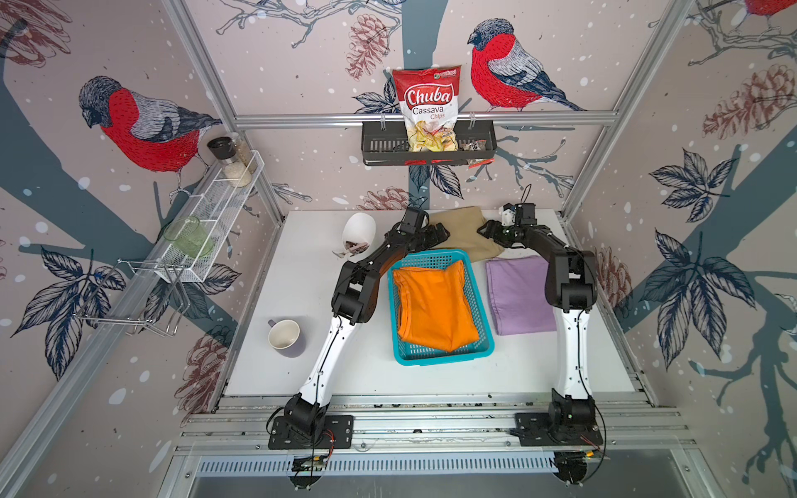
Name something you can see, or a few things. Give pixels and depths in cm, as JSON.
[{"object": "red cassava chips bag", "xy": [430, 120], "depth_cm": 85.4}, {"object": "clear spice jar", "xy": [245, 152], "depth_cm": 87.1}, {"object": "black lid spice jar", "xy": [237, 175], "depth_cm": 84.4}, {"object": "small red snack packet", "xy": [487, 161], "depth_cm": 91.8}]
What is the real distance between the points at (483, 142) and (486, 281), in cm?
44.7
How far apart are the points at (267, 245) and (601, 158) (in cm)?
127.0
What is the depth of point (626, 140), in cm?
97.2
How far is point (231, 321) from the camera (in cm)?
96.4
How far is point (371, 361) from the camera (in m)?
0.871
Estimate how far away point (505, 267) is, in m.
1.023
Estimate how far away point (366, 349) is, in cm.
89.0
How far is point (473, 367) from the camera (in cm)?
85.2
